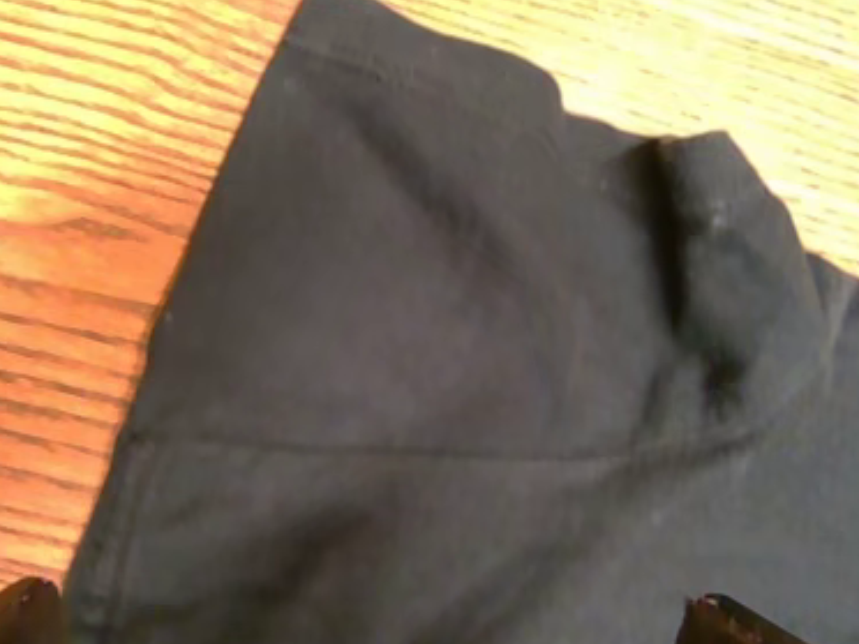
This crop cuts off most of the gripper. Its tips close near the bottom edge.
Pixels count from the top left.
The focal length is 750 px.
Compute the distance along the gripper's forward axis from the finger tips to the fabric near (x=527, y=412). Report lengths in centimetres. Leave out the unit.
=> 9.1
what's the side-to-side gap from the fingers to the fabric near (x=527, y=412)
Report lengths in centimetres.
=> right 3.8
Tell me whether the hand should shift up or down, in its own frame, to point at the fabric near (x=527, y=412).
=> down
